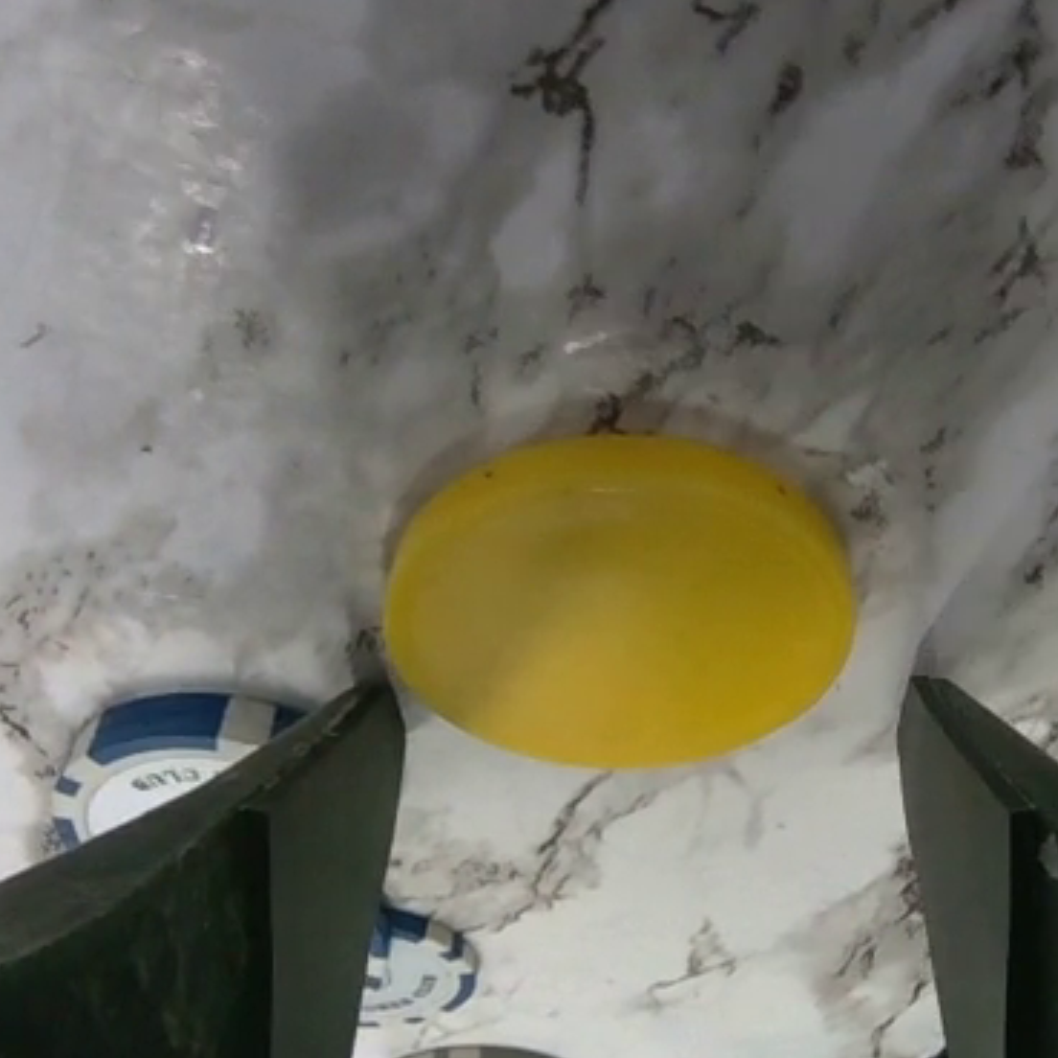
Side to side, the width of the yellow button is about 2 inches.
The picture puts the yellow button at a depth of 5 inches.
